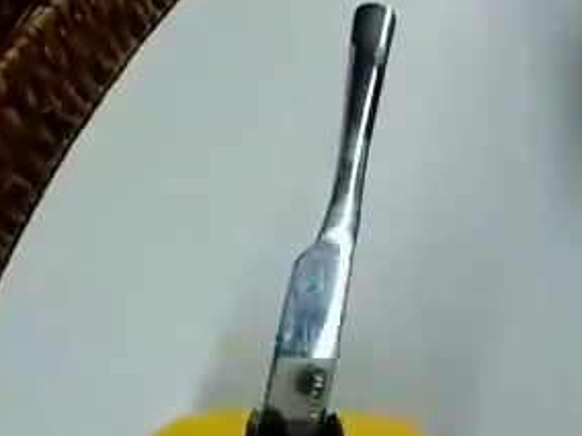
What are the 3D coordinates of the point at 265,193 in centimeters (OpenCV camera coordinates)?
(-0.9, -0.8, 14.6)

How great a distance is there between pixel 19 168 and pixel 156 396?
3.60 inches

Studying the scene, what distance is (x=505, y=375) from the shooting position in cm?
12.2

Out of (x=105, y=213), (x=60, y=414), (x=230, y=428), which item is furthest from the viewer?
(x=105, y=213)

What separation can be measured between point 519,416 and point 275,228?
104 millimetres

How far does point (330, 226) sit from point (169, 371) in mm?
69

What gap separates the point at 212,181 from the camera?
0.486 ft

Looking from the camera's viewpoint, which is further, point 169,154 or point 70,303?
point 169,154

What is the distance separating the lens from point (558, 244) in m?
0.138

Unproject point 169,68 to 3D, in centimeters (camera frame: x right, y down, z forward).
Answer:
(-5.1, -6.2, 16.8)

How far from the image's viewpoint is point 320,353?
0.117 metres

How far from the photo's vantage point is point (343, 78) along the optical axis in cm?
16.5

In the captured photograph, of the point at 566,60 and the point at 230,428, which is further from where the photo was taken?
the point at 566,60

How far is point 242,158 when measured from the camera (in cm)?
15.1

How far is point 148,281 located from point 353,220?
0.229 feet

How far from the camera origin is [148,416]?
0.389ft

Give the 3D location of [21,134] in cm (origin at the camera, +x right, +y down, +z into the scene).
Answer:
(-9.4, -2.8, 12.7)

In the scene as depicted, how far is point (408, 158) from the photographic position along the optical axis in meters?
0.151

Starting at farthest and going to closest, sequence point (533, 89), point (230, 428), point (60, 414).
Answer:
point (533, 89)
point (60, 414)
point (230, 428)

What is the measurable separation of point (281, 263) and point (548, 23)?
7.35 inches

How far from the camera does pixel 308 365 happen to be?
0.377ft

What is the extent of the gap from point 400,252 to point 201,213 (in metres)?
0.067
